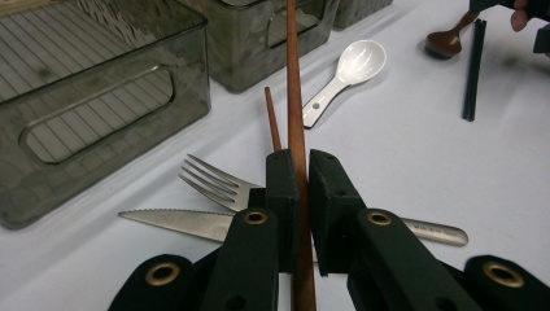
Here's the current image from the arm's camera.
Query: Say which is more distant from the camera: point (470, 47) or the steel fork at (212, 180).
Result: point (470, 47)
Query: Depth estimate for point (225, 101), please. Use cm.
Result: 24.5 cm
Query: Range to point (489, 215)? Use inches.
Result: 8.1 in
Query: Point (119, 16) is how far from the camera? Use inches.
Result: 10.0 in
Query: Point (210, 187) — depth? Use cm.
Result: 18.9 cm
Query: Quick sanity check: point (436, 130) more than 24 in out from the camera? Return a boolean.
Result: false
